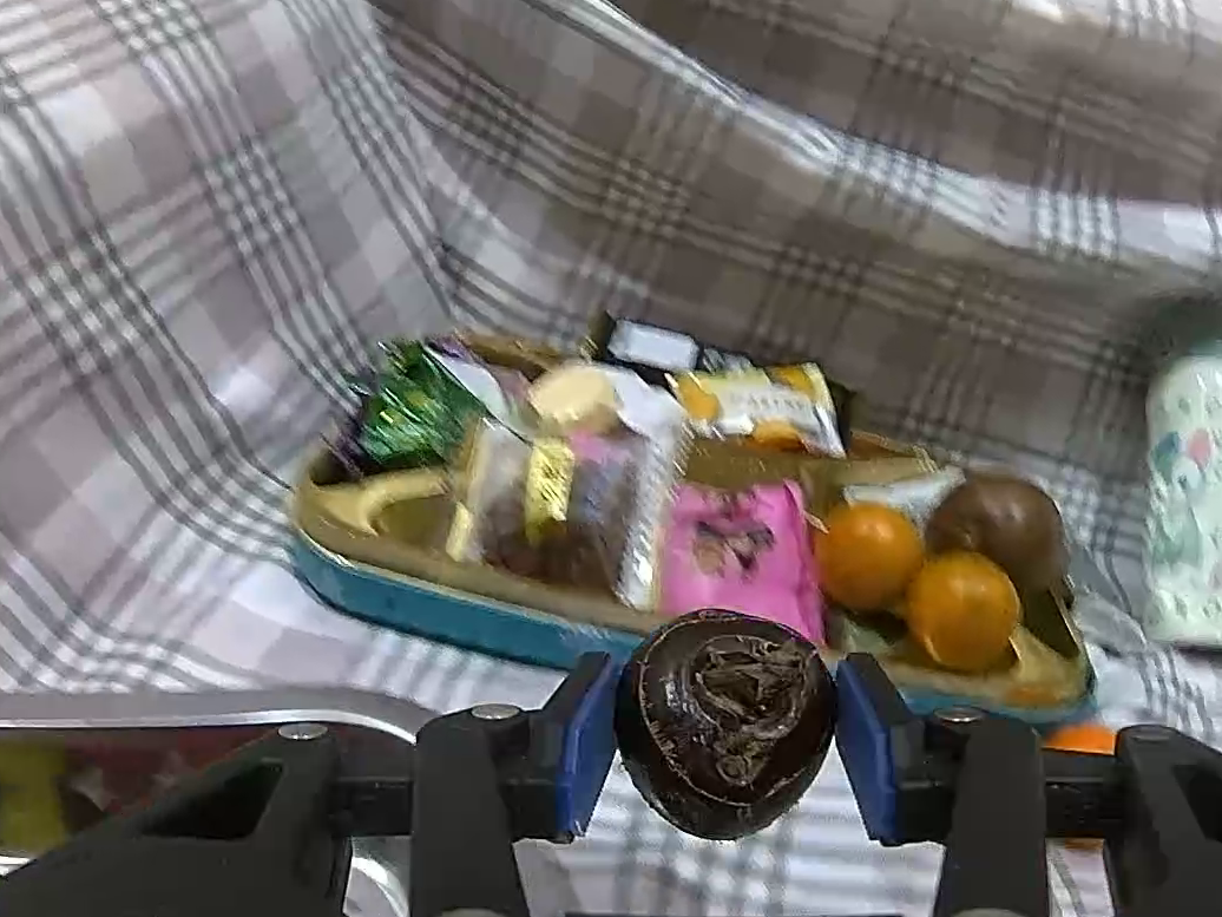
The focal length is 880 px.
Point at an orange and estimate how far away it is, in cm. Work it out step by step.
Position in the image: (964, 606)
Edge pixels: (963, 551), (963, 670)
Size in the image = 670 − 551 = 119 px
Actual size ≈ 3.9 cm
Distance from the camera = focal length × actual size ÷ size in the image = 880 × 3.9 ÷ 119 = 28.8 cm
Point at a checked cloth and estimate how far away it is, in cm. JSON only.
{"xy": [184, 78], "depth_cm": 26.8}
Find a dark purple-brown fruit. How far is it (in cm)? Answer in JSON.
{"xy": [722, 712], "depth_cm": 13.7}
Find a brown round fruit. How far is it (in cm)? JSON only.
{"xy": [1004, 521], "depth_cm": 32.9}
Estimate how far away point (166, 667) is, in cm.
22.2
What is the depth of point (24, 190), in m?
0.200
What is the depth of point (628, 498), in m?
0.285
